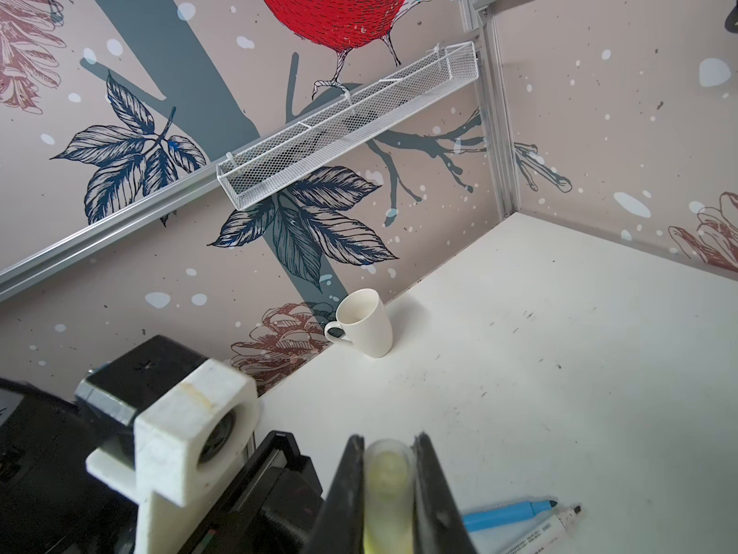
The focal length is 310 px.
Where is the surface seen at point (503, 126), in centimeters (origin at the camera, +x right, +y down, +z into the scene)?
(29.9, -31.0, 66.5)

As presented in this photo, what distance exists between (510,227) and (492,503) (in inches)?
20.45

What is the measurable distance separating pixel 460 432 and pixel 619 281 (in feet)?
1.117

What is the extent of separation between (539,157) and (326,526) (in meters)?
0.742

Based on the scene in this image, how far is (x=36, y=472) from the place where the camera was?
0.459 ft

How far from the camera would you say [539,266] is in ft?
1.865

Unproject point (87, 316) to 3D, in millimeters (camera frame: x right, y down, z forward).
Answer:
(-459, 61, 539)

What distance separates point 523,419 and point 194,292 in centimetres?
56.8

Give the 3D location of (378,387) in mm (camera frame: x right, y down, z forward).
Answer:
(19, 173, 527)

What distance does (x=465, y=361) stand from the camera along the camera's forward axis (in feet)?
1.611

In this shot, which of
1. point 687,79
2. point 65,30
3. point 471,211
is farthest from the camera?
point 471,211

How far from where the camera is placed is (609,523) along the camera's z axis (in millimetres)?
291

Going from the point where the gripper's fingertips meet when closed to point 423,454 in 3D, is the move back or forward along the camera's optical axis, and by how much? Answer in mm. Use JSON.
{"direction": "back", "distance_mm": 18}

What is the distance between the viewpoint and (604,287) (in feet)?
1.566

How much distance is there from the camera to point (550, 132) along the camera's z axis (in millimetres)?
587

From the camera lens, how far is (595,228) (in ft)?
1.974

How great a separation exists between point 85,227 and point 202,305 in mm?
196

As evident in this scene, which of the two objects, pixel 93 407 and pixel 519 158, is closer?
pixel 93 407

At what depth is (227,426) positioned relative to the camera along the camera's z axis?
0.117 meters

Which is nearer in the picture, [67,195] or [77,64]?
[77,64]

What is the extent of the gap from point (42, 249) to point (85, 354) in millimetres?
184

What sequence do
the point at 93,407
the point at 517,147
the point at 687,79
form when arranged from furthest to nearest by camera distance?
the point at 517,147, the point at 687,79, the point at 93,407

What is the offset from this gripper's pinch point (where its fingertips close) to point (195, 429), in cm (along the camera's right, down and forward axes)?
(-5.9, -0.6, 0.4)

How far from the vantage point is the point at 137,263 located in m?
0.532

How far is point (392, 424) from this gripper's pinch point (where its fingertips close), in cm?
40.2

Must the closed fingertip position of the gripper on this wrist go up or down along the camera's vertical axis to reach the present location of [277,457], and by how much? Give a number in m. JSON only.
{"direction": "down", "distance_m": 0.044}

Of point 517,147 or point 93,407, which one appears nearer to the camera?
point 93,407
